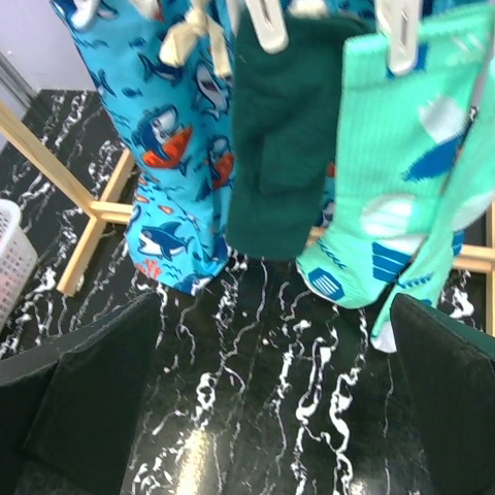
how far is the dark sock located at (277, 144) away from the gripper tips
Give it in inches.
6

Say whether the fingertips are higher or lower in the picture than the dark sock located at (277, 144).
lower

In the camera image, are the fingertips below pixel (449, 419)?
no

